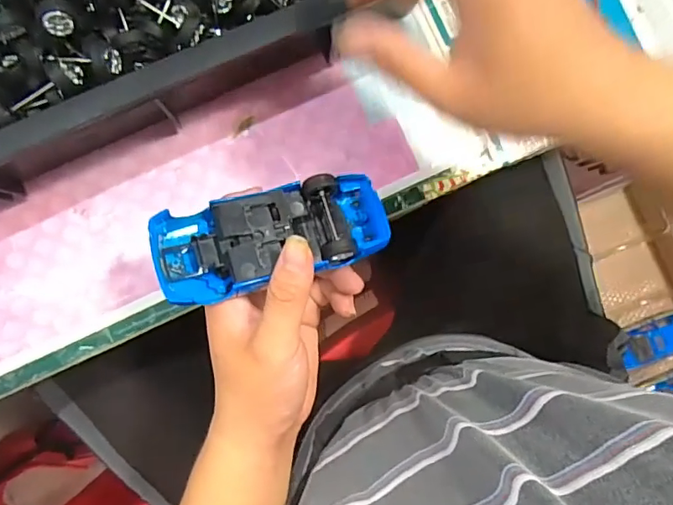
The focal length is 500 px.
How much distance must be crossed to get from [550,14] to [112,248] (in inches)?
12.76

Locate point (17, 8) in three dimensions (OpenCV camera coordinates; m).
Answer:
(-0.183, -0.139, 0.288)

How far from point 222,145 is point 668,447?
33.2 centimetres

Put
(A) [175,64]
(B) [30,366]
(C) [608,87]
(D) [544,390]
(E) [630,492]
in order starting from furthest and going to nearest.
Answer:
(B) [30,366]
(A) [175,64]
(D) [544,390]
(C) [608,87]
(E) [630,492]

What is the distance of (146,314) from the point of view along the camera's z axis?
0.38 meters

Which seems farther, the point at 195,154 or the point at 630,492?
the point at 195,154

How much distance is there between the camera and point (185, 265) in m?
0.28

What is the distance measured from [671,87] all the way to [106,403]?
504mm

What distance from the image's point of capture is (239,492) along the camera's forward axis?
29.1 cm

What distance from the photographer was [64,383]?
479 millimetres

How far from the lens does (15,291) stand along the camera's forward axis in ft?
1.23

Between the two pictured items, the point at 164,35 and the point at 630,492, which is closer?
the point at 630,492

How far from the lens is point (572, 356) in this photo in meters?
0.47

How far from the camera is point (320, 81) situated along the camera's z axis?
0.40 metres

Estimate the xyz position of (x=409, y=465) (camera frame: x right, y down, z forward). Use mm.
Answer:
(41, 120, 283)

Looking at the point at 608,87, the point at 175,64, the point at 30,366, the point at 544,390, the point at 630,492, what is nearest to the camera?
the point at 630,492

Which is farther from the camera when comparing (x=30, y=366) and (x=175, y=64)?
(x=30, y=366)

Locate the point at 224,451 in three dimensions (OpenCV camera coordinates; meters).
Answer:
(-0.064, 0.115, 0.290)

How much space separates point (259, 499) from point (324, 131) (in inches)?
10.34

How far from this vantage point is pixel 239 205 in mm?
281

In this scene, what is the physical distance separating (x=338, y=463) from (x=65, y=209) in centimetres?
27.2

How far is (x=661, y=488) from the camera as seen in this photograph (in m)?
0.19

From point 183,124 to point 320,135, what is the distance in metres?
0.10
